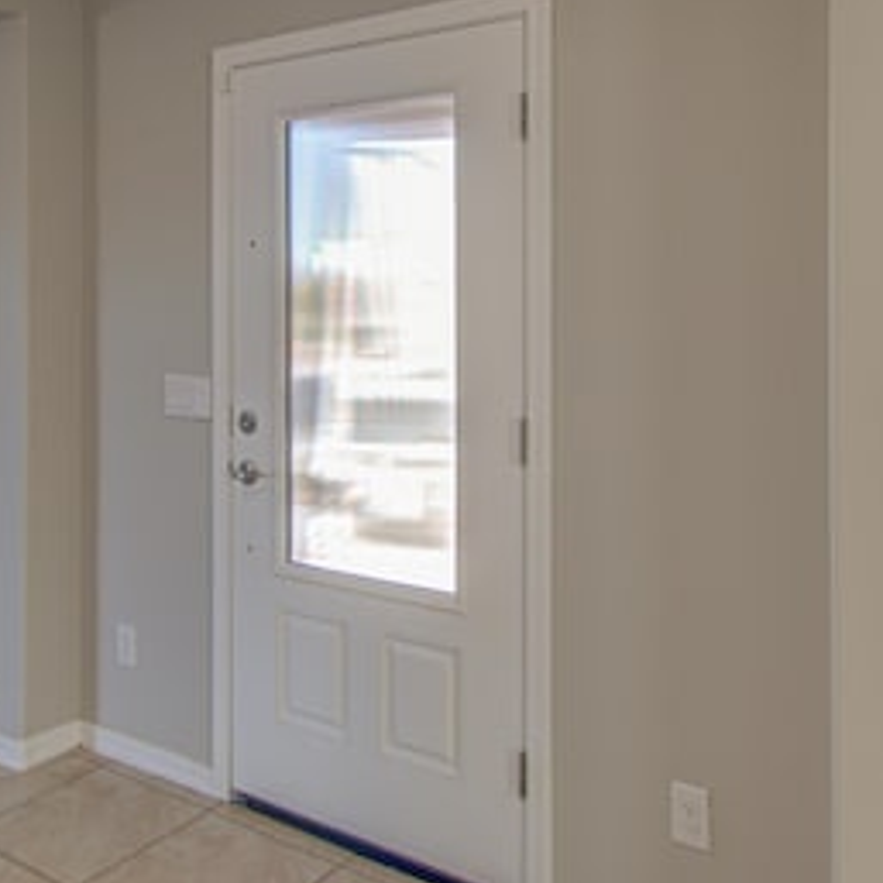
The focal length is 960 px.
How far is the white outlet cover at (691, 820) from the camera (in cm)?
206.1
